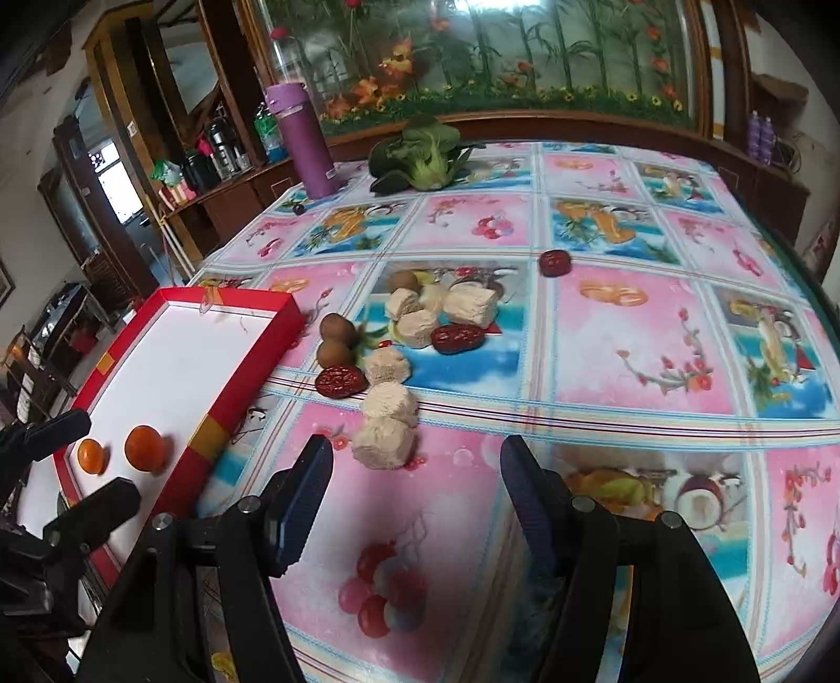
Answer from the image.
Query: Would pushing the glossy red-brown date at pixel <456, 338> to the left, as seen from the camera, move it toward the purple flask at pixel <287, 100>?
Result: yes
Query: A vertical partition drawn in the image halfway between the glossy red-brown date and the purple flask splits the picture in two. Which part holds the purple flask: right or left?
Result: left
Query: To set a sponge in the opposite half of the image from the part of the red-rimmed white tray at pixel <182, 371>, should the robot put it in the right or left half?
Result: right
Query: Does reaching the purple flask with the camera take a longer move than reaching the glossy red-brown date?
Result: yes
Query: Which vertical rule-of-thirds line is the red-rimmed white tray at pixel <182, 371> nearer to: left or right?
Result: left
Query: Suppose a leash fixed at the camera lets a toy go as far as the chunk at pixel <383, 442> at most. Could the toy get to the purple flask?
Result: no
